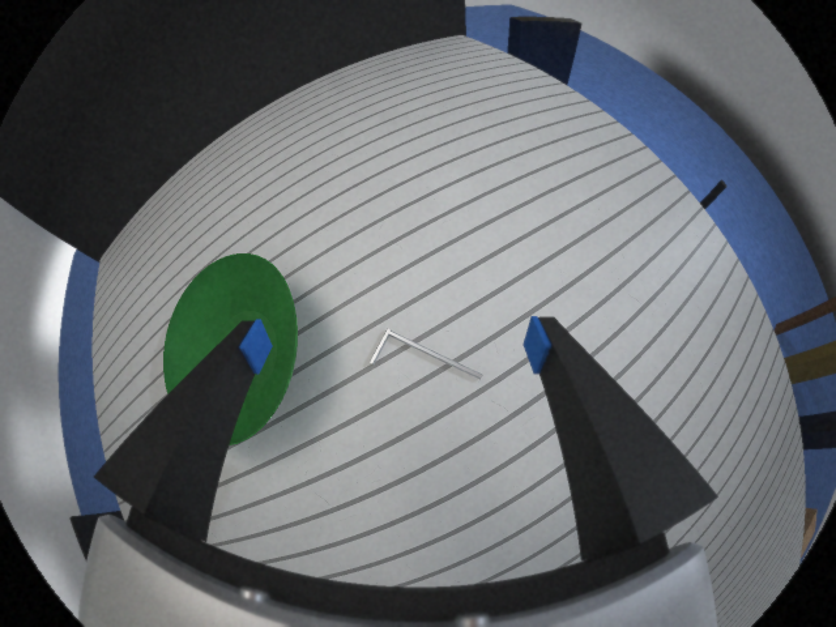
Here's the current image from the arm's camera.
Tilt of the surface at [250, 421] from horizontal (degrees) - 41°
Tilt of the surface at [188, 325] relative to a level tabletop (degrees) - 43°
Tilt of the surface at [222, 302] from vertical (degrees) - 55°
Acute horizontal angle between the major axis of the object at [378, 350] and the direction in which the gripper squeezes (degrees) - 28°
